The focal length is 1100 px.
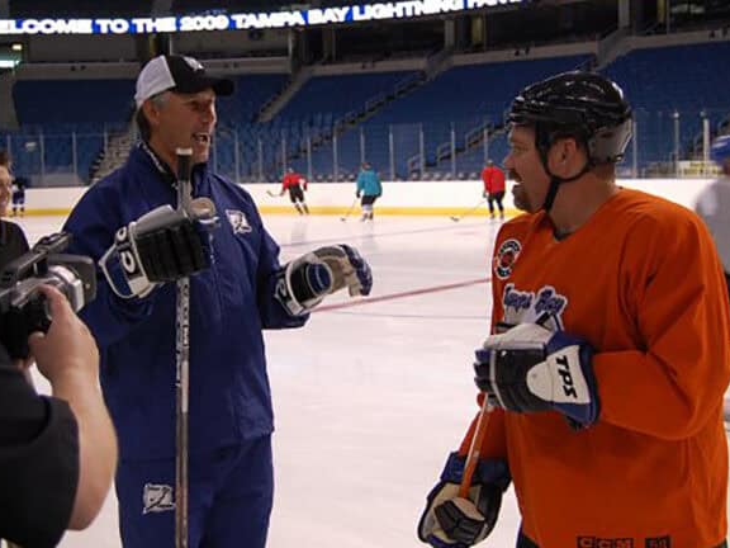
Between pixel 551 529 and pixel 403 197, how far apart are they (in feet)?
70.7

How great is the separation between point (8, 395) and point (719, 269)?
126cm

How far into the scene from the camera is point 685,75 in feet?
86.2

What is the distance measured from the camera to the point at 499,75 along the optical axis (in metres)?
29.9

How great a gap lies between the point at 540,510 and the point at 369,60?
3185 centimetres

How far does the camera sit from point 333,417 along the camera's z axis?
5.63 metres

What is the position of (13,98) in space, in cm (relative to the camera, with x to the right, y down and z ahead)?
(-1038, -518, 3254)

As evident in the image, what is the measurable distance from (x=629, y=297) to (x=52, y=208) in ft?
82.0

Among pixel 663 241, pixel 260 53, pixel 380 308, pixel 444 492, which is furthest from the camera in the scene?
pixel 260 53

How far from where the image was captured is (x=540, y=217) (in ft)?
6.92

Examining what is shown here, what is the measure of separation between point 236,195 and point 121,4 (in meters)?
33.2

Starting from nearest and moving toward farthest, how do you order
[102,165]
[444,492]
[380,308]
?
[444,492], [380,308], [102,165]

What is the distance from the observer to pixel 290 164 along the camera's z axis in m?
27.0

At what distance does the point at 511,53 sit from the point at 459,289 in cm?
2122

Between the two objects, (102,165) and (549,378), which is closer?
(549,378)

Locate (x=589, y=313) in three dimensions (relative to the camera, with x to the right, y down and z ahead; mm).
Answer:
(390, 69, 1903)

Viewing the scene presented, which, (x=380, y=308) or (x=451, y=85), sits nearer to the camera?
(x=380, y=308)

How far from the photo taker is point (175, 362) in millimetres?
2454

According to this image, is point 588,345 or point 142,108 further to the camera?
point 142,108

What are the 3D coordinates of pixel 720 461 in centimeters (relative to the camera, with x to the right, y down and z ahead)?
(64, 34, 198)

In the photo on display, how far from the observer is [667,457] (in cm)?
189

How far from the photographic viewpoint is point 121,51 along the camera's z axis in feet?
113

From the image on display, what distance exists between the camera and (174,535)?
240 centimetres
